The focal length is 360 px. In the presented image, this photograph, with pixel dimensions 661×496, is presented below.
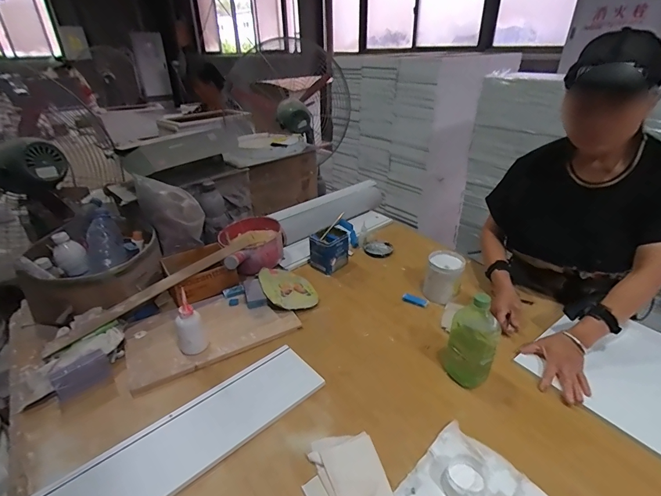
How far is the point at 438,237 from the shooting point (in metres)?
2.33

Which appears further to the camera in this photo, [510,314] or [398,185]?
[398,185]

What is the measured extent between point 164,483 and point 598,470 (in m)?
0.78

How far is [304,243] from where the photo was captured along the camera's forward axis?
131.8 centimetres

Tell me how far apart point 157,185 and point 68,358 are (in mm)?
479

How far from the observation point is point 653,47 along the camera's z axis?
710 millimetres

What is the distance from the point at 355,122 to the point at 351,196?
864mm

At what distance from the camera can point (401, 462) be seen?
63.1 centimetres

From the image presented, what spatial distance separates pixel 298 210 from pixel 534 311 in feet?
2.85

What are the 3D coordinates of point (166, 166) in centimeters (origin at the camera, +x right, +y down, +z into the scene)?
(-51.3, -25.4, 111.7)

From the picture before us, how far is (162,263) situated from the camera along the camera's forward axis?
40.69 inches

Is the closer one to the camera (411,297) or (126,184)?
(411,297)

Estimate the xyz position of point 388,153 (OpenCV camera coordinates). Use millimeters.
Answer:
(352, -573, 2150)

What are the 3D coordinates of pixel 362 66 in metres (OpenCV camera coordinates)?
(0.180, -1.030, 2.021)

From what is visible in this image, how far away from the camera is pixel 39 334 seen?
944mm

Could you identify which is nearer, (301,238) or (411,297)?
(411,297)

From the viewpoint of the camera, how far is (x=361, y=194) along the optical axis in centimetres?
151.1

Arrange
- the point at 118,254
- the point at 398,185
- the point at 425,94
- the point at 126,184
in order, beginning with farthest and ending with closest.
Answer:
the point at 398,185 > the point at 425,94 > the point at 126,184 > the point at 118,254

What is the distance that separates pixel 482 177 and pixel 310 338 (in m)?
1.09

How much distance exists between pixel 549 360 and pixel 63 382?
3.402 feet

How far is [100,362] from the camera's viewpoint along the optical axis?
785 millimetres

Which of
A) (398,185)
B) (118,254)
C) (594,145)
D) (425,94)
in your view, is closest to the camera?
(594,145)

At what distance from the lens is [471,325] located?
71.6 centimetres
